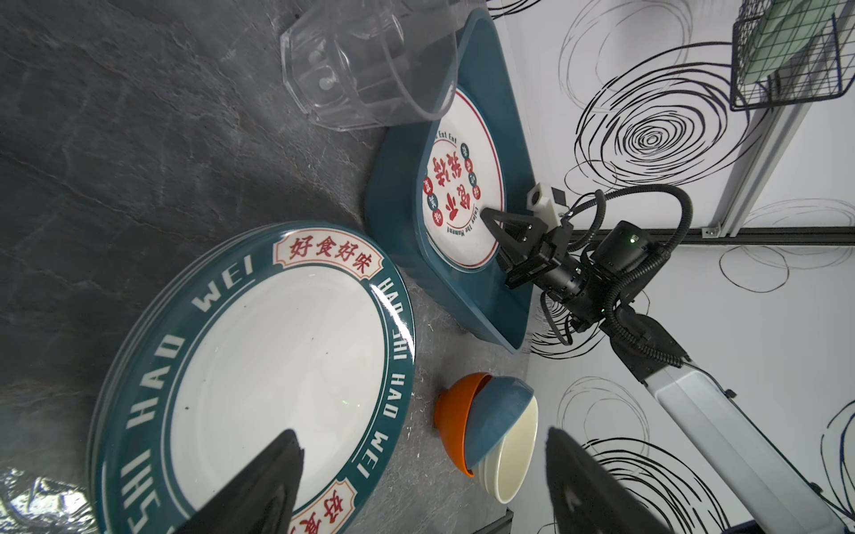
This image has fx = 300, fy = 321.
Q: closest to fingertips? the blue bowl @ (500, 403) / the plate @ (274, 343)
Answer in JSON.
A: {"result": "plate"}
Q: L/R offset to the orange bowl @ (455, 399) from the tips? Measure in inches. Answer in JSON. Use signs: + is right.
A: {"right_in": 1.6}
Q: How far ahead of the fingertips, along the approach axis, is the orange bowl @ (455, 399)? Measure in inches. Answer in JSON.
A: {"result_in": 7.6}
